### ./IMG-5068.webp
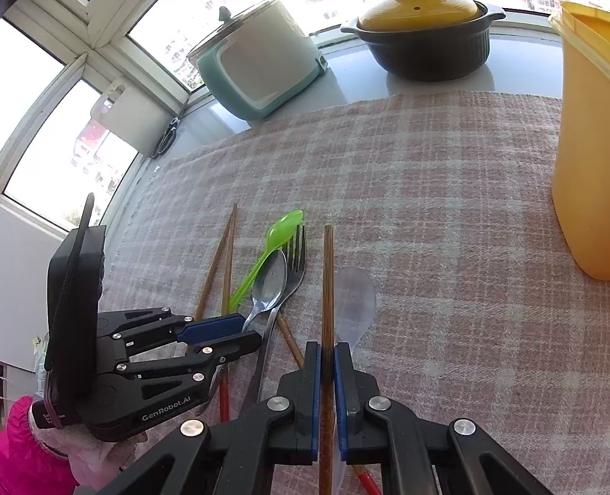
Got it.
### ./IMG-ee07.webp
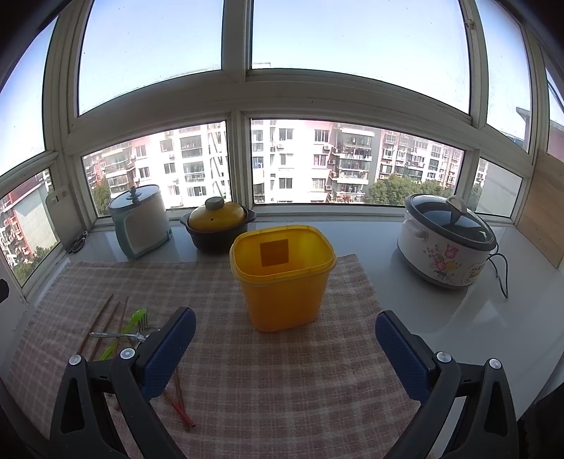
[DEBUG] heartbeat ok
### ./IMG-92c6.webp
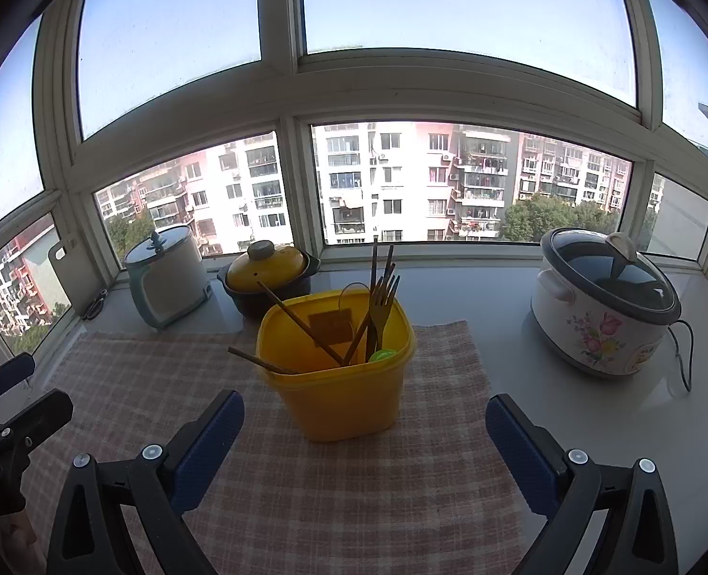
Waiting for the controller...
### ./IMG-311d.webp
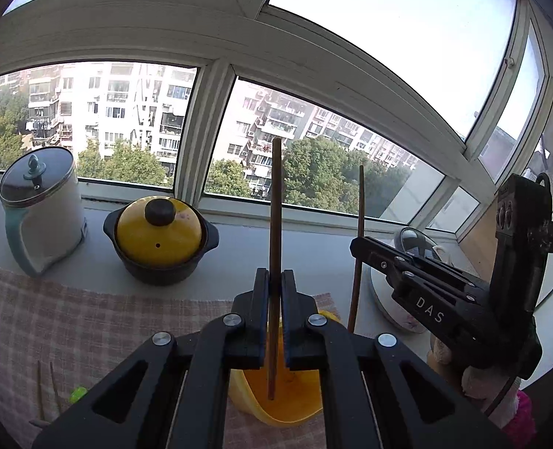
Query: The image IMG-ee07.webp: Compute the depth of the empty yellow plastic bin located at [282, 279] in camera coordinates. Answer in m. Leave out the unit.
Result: 0.264
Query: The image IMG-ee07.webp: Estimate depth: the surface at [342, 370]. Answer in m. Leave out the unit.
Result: 0.287
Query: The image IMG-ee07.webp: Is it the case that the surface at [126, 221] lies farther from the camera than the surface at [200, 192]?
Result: Nope
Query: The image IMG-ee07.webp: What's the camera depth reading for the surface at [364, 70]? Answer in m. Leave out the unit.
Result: 0.472
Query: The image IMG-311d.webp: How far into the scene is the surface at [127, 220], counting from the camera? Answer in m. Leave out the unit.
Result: 0.301
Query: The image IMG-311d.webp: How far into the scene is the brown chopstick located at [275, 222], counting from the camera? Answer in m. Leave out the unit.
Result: 0.124
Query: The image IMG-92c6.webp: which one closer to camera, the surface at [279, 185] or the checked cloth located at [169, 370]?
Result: checked cloth located at [169, 370]
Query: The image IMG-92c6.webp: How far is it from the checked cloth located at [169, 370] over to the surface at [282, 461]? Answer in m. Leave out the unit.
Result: 0.273
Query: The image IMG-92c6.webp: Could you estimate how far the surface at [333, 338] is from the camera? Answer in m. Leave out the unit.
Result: 0.348
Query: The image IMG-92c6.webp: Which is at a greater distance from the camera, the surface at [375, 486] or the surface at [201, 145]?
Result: surface at [201, 145]
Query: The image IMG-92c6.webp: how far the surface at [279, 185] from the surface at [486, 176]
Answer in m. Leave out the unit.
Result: 0.455
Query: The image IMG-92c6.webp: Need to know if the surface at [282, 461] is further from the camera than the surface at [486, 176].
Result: Nope
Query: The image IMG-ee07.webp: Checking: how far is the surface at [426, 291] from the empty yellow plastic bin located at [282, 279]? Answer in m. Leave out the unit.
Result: 0.370
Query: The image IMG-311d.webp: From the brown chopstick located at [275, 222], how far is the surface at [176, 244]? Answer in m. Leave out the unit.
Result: 0.245
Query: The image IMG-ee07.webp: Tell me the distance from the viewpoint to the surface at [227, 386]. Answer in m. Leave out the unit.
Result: 0.265
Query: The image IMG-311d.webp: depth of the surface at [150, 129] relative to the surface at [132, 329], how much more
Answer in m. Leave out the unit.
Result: 0.108
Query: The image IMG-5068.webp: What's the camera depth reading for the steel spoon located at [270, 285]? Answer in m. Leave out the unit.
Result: 0.234
